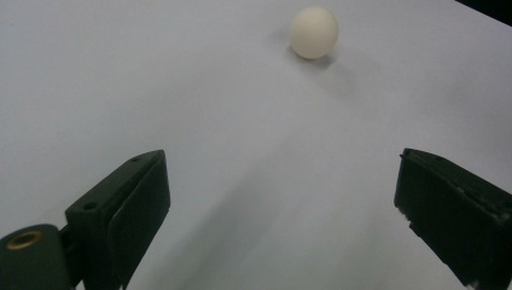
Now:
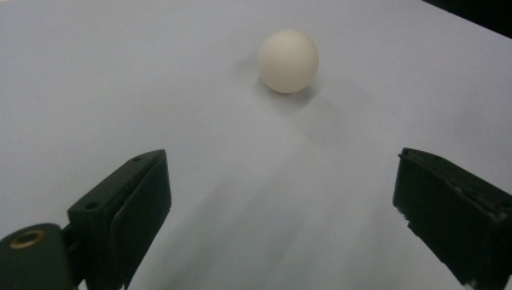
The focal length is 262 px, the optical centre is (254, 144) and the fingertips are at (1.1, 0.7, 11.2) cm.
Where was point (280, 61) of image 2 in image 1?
[309, 31]
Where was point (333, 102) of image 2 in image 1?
[349, 67]
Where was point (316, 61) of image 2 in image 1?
[337, 32]
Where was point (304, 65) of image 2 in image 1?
[327, 36]
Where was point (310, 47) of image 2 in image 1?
[333, 21]
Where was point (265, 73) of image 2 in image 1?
[294, 41]
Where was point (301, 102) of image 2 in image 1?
[322, 67]
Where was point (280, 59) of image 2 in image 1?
[309, 29]
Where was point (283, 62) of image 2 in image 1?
[311, 31]
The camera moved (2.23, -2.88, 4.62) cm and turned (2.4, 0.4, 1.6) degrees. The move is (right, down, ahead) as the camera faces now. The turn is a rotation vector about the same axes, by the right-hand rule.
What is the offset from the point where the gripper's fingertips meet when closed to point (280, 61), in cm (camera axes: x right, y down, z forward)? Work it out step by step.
Same point in image 1: (309, 31)
Lens distortion: small
With the camera's turn undone = (309, 31) rotated by (-2.4, -0.4, -1.6) degrees = (303, 43)
Disparity in x = 303 − 280 = 23 px
Pixels from centre = 303 − 254 = 49 px
Depth = (focal length × move right − pixels from centre × move ahead) / disparity = (262 × 2.23 − 49 × 4.62) / 23 = (584.26 − 226.38) / 23 = 357.88 / 23 = 15.6 cm
Right of the camera = (x − centre x) × depth / focal length = (280 − 254) × 15.6 / 262 = 1.5 cm
Down from the camera = (y − centre y) × depth / focal length = (61 − 144) × 15.6 / 262 = -4.9 cm
From the fingertips = (right, down, depth) − fingertips = (1.5, -4.9, 15.6) − (1.1, 0.7, 11.2) = (0.4, -5.6, 4.4) cm
Would closing now pinch that exact spot? no
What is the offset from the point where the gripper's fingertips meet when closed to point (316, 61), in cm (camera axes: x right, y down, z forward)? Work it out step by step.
Same point in image 1: (337, 32)
Lens distortion: small
With the camera's turn undone = (337, 32) rotated by (-2.4, -0.4, -1.6) degrees = (331, 43)
Disparity in y = 43 − 61 = -18 px
Pixels from centre = 43 − 144 = -101 px
Depth = (focal length × move down − pixels from centre × move ahead) / disparity = (262 × (-2.88) − (-101) × 4.62) / (-18) = (-754.56 − (-466.62)) / (-18) = -287.94 / (-18) = 16.0 cm
Right of the camera = (x − centre x) × depth / focal length = (316 − 254) × 16.0 / 262 = 3.8 cm
Down from the camera = (y − centre y) × depth / focal length = (61 − 144) × 16.0 / 262 = -5.1 cm
From the fingertips = (right, down, depth) − fingertips = (3.8, -5.1, 16.0) − (1.1, 0.7, 11.2) = (2.7, -5.8, 4.8) cm
Would closing now pinch that exact spot? no
